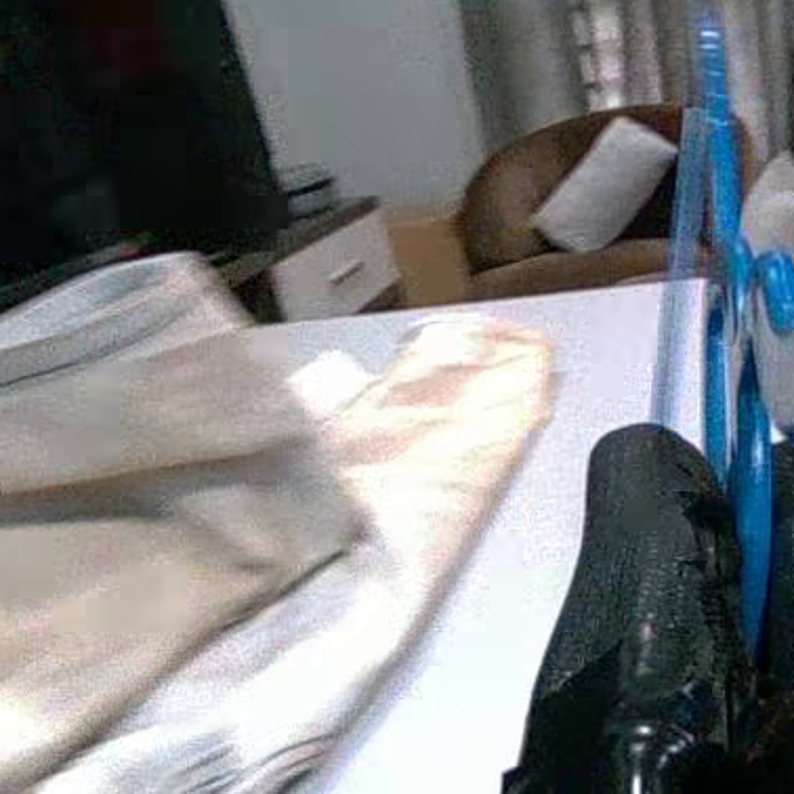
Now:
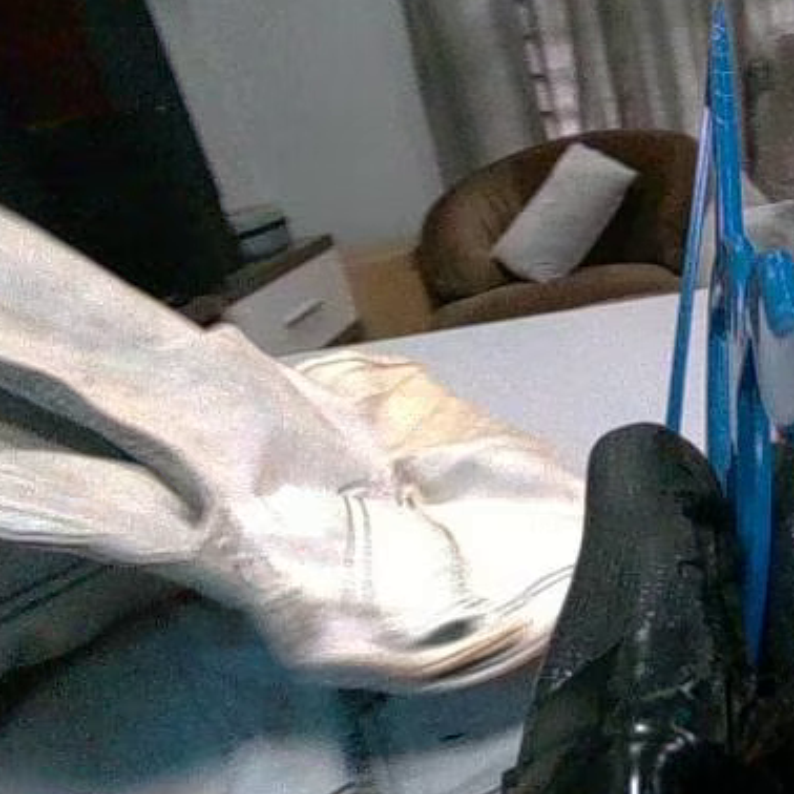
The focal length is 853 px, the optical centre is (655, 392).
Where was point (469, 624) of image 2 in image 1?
hidden
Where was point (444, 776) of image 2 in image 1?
hidden
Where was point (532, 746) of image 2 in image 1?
on the gripper
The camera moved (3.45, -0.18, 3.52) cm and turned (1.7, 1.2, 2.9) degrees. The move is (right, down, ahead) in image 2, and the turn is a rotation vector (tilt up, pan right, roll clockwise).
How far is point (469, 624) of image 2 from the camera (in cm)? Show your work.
Same point in image 1: hidden, so can't triangulate
Depth ~ 26.6 cm
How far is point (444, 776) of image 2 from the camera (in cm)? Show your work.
Same point in image 1: hidden, so can't triangulate
Depth ~ 28.0 cm
